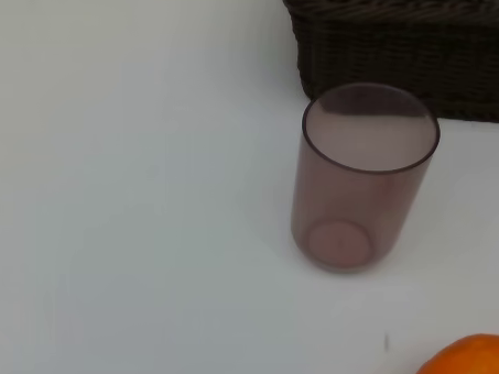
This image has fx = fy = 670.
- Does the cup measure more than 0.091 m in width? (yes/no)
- no
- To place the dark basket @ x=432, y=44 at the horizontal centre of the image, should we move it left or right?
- left
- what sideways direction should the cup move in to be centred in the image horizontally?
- left
